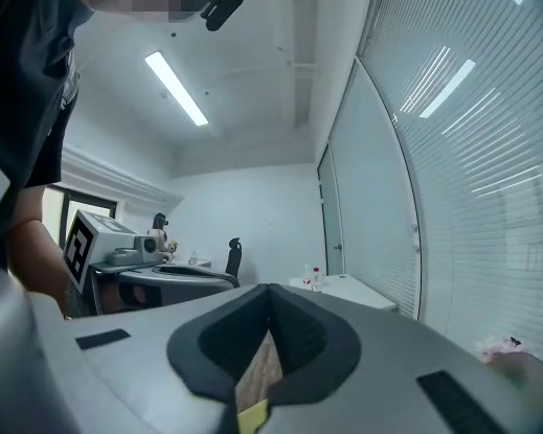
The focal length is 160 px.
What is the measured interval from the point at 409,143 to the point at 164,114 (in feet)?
11.48

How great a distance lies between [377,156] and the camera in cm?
86.4

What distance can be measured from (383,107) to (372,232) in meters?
0.81

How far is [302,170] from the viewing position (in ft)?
9.17

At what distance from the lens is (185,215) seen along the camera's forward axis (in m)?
2.98

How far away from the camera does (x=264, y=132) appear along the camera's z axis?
9.885 feet

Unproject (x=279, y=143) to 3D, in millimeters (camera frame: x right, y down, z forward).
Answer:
(170, -1447, 2933)

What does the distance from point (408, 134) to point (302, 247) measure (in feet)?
7.45

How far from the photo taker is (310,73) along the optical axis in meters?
1.76

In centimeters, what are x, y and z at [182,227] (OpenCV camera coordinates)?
(-180.3, 23.0, 296.6)

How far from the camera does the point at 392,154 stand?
70.4cm

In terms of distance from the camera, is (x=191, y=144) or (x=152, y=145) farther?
(x=191, y=144)

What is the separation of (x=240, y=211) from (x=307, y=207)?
3.936ft

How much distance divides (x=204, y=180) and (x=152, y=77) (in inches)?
80.97

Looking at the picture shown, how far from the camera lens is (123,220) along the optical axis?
2.15 meters

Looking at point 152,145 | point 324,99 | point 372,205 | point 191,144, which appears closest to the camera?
point 372,205

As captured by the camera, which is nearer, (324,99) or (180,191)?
(324,99)

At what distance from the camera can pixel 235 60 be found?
1530 millimetres

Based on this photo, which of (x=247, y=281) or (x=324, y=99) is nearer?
(x=324, y=99)

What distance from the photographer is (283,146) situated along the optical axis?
2915 mm

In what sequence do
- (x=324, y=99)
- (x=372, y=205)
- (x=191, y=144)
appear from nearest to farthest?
(x=372, y=205) < (x=324, y=99) < (x=191, y=144)

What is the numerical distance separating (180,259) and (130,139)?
2.49 m

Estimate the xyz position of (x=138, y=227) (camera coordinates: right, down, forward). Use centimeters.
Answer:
(-249.0, 23.1, 245.5)
